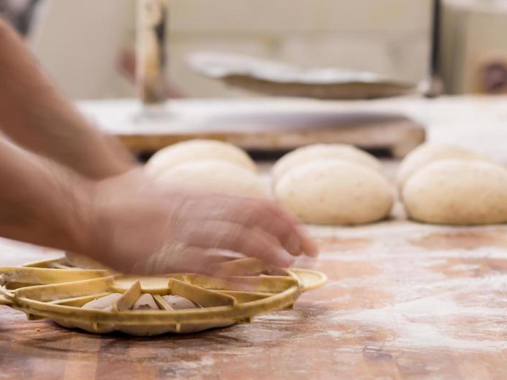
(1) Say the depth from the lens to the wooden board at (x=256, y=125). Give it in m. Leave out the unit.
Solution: 2.05
